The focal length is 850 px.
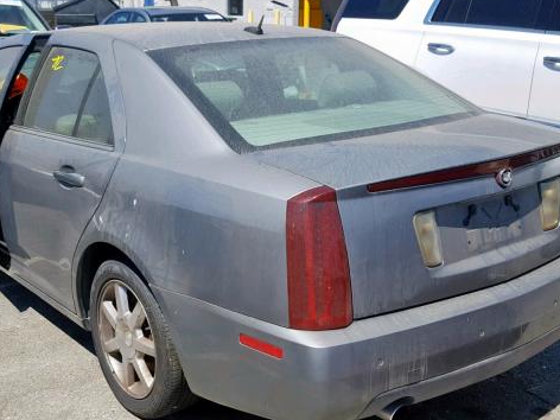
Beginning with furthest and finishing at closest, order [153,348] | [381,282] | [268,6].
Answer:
[268,6] → [153,348] → [381,282]

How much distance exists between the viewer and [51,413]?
11.9 feet

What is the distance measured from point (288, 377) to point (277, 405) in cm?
15

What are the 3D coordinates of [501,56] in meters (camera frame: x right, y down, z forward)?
(1.57, -1.09, 6.11)

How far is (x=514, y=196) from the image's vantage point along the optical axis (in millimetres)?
3083

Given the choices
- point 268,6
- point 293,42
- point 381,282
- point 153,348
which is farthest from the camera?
point 268,6

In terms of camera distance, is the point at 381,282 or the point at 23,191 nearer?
the point at 381,282

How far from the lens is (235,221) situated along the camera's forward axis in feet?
9.24

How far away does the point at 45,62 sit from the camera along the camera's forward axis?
13.6 feet

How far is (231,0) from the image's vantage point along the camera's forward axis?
25.2 metres

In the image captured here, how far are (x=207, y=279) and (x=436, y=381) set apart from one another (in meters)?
0.85

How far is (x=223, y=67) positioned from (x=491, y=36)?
327 centimetres

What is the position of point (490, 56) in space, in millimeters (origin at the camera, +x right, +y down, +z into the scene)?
(1516, -1106, 6182)

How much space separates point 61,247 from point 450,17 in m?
3.98

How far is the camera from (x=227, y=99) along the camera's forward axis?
3349 millimetres

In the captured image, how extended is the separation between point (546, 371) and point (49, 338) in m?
2.50

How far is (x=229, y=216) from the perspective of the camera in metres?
2.84

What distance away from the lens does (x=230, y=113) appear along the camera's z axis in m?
3.29

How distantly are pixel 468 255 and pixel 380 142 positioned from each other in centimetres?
53

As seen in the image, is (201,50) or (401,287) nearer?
(401,287)

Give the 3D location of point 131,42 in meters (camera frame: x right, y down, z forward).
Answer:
(-0.64, -0.72, 3.63)

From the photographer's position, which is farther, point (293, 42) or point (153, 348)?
point (293, 42)

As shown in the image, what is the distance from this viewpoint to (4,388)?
3874 millimetres
